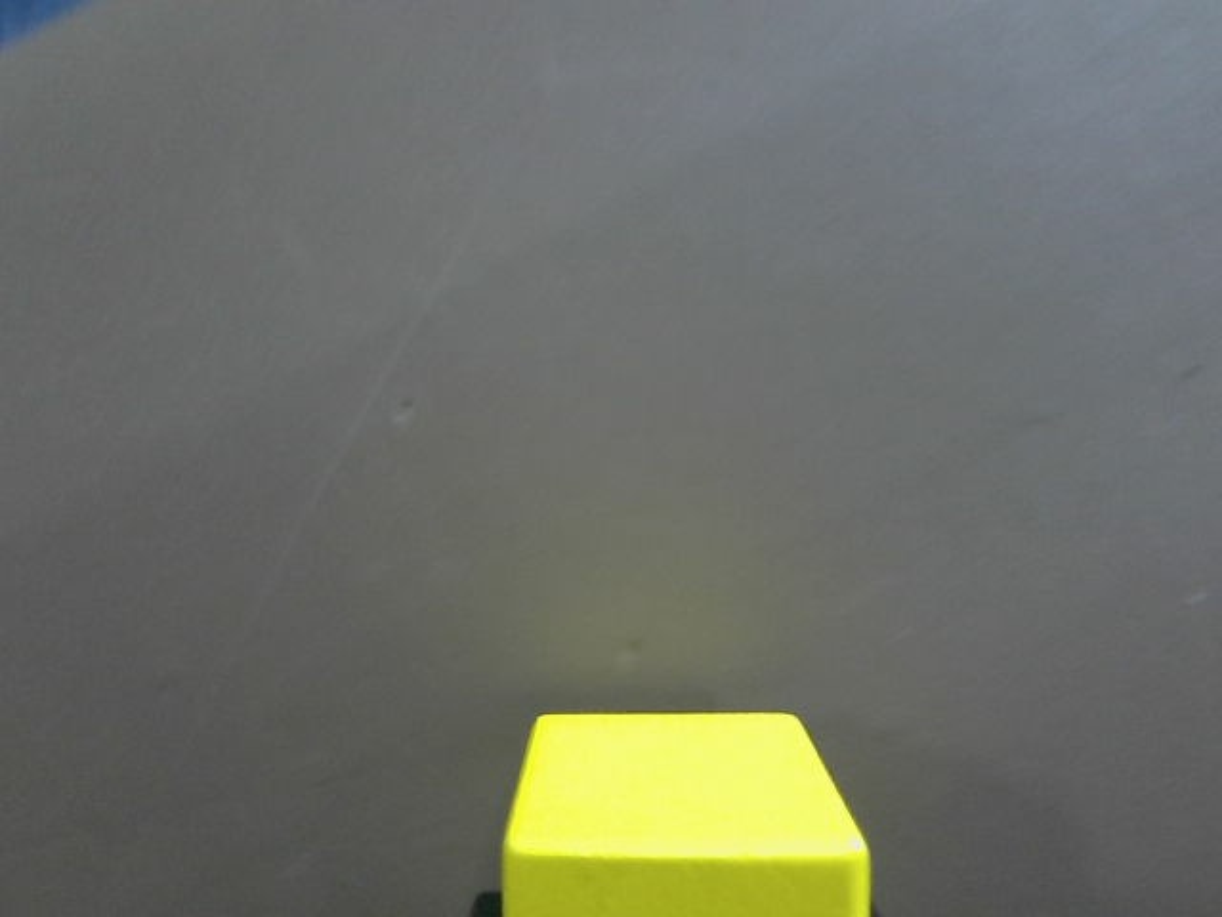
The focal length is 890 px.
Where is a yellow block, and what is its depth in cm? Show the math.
Pixel: (646, 812)
Edge pixels: (510, 814), (848, 814)
Apparent span = 848 - 510 = 338 px
Actual span ~ 4.6 cm
Depth = focal length * actual span / apparent span = 890 * 4.6 / 338 = 12.1 cm
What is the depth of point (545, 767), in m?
0.14
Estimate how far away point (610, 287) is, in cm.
16.4
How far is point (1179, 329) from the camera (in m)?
0.17
